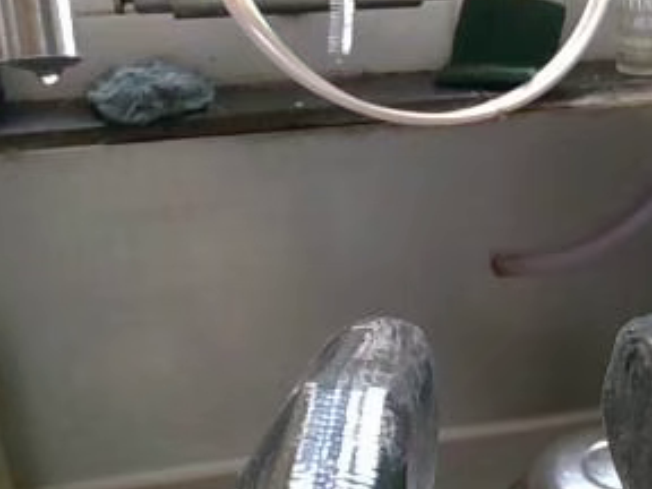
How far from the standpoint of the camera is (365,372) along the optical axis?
0.078m

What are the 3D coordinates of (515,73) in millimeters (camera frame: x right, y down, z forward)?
(111, -100, 520)

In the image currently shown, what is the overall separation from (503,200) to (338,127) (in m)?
0.111

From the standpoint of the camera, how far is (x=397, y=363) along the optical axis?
81 millimetres

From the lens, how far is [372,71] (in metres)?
0.557

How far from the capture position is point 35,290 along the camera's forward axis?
20.91 inches

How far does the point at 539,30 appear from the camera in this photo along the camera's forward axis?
0.541m

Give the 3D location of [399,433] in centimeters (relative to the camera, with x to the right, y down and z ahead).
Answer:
(0.6, 1.5, 7.1)

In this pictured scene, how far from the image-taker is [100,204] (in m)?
0.517

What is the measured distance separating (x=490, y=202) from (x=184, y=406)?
0.224 m

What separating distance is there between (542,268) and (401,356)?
486mm

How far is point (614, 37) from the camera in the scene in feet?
1.792

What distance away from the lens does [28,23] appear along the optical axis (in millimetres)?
305

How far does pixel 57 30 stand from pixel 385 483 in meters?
0.272

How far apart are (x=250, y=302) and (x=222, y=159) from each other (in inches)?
3.45

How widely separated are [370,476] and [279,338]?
1.610 feet

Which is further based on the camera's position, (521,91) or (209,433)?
(209,433)

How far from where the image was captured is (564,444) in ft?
1.689

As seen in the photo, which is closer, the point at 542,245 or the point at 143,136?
the point at 143,136

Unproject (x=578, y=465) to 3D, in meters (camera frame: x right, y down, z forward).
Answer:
(0.144, 0.126, 0.495)

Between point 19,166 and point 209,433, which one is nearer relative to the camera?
point 19,166
